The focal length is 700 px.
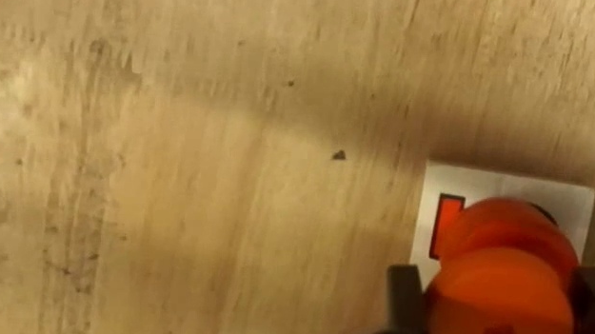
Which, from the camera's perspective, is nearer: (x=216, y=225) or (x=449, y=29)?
(x=449, y=29)

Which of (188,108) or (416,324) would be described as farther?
(188,108)

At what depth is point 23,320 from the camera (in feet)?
0.83

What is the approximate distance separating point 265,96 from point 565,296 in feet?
0.39

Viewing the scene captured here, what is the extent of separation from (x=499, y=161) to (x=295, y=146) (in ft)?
0.22

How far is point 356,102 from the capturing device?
0.23 meters

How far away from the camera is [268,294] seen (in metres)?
0.24

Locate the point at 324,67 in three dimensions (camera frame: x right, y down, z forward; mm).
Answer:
(9, -32, 226)

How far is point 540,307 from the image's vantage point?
150 millimetres

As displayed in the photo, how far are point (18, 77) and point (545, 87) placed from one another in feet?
0.56

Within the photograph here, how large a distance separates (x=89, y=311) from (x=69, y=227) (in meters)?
0.03

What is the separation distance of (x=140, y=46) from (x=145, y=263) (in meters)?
0.07

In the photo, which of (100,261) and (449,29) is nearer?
(449,29)

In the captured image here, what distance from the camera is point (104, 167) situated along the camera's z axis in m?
0.24

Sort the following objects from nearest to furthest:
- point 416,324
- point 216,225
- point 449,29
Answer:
point 416,324
point 449,29
point 216,225

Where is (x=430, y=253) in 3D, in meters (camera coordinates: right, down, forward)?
(0.043, 0.028, 0.223)

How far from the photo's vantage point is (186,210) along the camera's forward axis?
24.0cm

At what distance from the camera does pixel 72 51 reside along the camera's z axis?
237 mm

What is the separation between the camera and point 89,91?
238mm

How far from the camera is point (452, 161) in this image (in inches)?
8.85

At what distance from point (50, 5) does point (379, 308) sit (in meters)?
0.14

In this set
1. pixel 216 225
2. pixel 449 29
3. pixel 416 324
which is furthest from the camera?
pixel 216 225

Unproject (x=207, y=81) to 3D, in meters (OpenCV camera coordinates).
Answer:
(-0.029, -0.027, 0.232)
